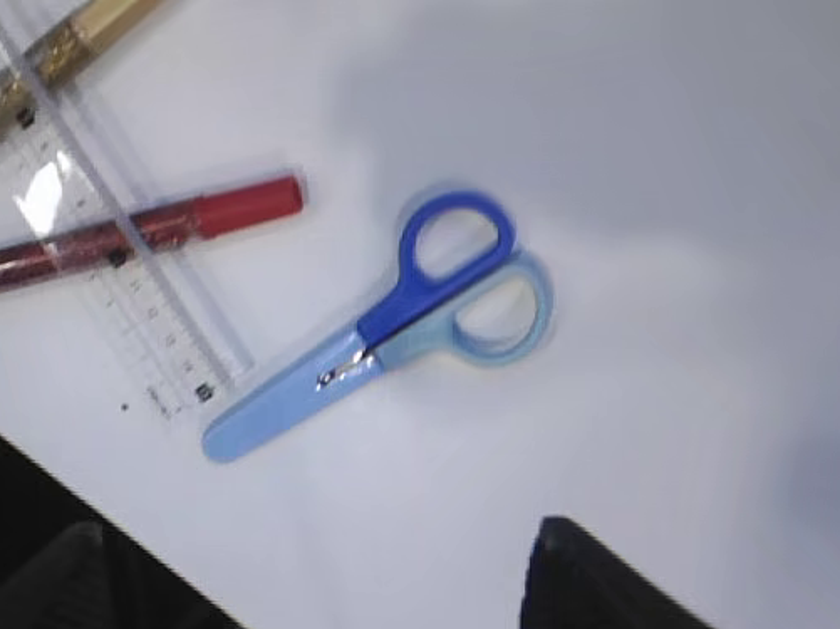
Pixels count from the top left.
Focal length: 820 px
Query: Is the blue scissors at a distance of less than 0.22 metres from the tips of the gripper fingers?
Options: Yes | No
Result: Yes
Query: does the ruler fall within 0.12 metres of gripper tips
Options: No | Yes
Result: No
